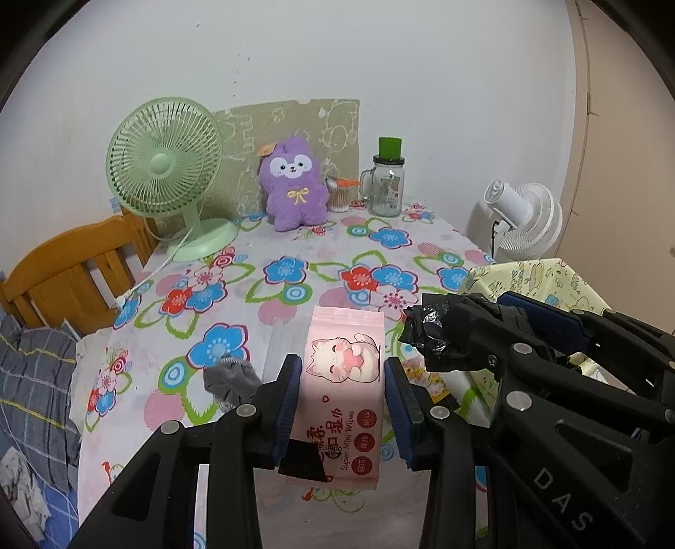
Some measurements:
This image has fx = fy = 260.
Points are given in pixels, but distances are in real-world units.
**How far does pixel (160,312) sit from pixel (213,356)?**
Just about 152 millimetres.

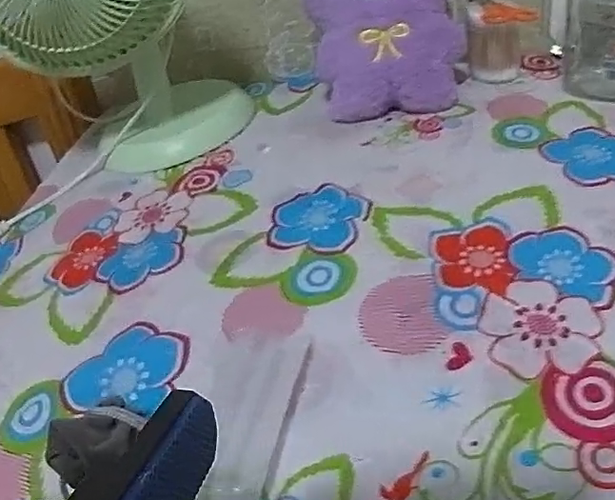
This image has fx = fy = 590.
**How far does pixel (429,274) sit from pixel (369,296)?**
Just about 39 millimetres.

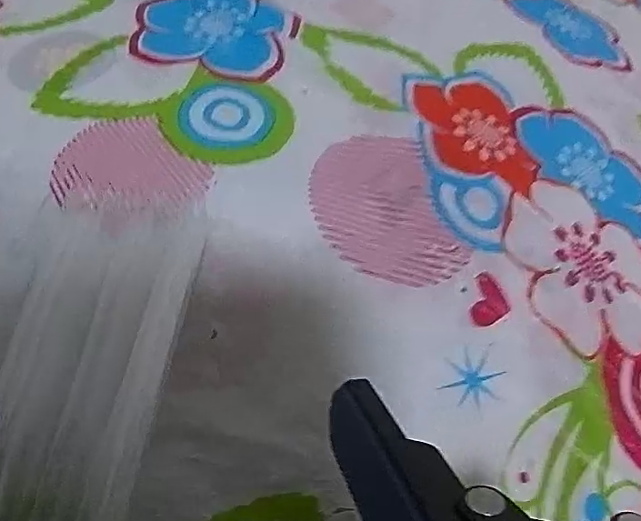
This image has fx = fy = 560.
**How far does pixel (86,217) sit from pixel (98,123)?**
Just about 45 millimetres.

